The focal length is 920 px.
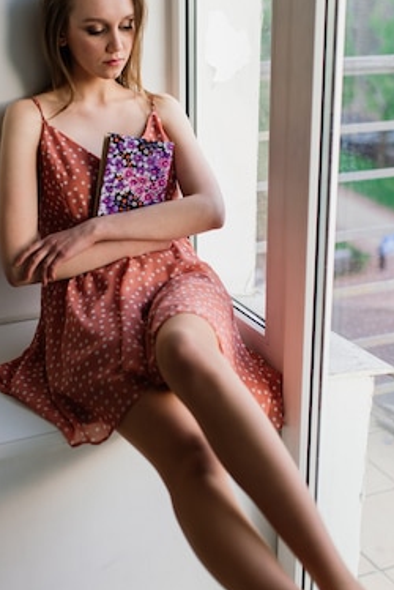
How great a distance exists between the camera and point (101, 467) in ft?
4.90

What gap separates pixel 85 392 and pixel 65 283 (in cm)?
23

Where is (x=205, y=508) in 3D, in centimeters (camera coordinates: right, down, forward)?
(1, 26, 113)

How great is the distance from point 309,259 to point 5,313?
650mm

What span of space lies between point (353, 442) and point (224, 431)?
49cm

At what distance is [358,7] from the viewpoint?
131cm

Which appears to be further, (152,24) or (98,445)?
(152,24)

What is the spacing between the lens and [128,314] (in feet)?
4.69

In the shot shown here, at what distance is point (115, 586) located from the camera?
156 centimetres

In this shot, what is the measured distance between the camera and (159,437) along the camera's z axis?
126 cm

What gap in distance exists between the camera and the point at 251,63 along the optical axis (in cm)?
175

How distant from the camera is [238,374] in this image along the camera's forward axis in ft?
4.77

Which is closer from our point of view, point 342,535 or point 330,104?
point 330,104

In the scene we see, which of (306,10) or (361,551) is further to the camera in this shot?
(361,551)

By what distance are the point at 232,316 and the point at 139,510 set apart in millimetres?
357

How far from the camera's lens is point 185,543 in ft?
5.23

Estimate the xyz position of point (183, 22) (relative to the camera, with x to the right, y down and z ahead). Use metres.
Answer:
(-0.03, -0.53, 1.75)

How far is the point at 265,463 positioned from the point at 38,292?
80cm

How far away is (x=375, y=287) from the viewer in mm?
1436

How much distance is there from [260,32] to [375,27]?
0.43 m

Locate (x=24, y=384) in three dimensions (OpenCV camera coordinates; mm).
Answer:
(-283, 145, 1504)
